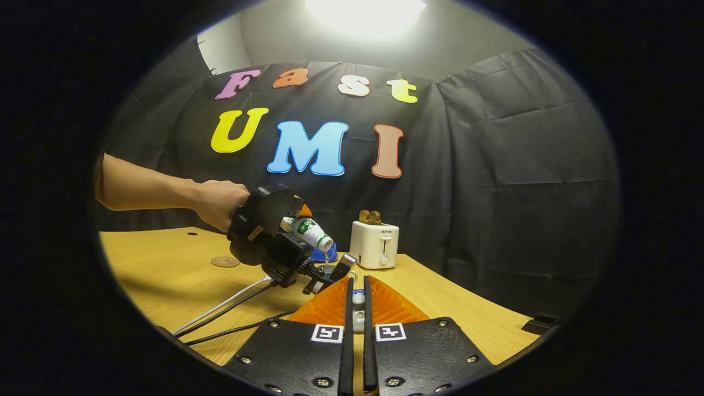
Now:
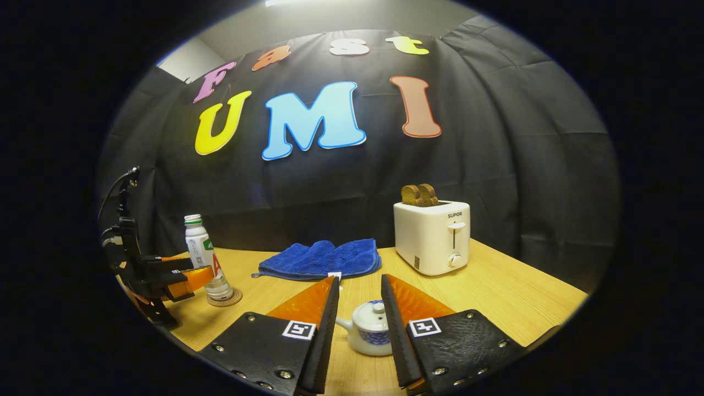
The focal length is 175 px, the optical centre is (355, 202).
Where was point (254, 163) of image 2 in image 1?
[260, 171]
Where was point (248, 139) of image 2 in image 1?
[258, 151]
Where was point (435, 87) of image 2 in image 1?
[409, 136]
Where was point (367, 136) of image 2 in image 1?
[345, 171]
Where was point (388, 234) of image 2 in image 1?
[346, 241]
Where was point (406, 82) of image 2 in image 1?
[386, 131]
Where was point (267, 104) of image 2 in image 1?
[279, 126]
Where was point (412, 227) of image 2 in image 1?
[360, 237]
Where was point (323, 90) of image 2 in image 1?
[323, 126]
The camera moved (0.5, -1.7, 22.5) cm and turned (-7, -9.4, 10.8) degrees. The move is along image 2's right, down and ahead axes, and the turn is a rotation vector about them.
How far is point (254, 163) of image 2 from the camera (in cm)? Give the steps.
In image 1: (260, 171)
Lens distortion: too large to triangulate
Estimated depth ≈ 53.4 cm
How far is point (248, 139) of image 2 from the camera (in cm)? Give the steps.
In image 1: (258, 151)
Lens distortion: too large to triangulate
Estimated depth ≈ 52.7 cm
